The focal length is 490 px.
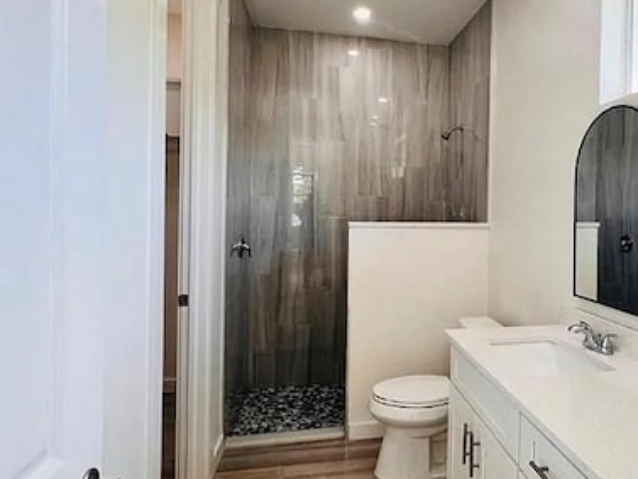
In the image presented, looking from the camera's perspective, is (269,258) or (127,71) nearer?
(127,71)

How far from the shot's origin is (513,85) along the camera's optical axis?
2.44m

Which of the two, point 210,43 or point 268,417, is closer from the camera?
point 210,43

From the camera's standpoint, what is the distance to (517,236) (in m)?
2.42

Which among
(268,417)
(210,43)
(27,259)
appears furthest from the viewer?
(268,417)

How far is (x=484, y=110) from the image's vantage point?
2.85 m

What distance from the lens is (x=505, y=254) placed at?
8.48 ft

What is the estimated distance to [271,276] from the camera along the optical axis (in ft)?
12.4

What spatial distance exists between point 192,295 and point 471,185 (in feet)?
6.06

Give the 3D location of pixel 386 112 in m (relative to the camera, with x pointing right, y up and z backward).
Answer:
(0.55, 1.01, -3.72)

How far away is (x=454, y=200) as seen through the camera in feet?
11.4

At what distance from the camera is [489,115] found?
2764mm

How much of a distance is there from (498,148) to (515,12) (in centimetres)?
75

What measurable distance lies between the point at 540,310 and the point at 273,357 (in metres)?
2.21

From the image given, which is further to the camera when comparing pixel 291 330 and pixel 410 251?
pixel 291 330

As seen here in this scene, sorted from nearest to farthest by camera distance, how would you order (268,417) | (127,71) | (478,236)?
(127,71), (478,236), (268,417)

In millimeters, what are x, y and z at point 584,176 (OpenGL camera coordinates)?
(1064, 248, -1775)

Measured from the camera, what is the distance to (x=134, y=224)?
1.47m

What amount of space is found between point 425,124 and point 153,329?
2.78m

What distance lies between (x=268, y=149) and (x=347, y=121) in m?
0.64

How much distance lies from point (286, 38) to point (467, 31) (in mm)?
1369

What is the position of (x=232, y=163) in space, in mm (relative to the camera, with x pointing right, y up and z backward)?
(-492, 473, -3020)

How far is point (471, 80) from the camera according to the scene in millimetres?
3130
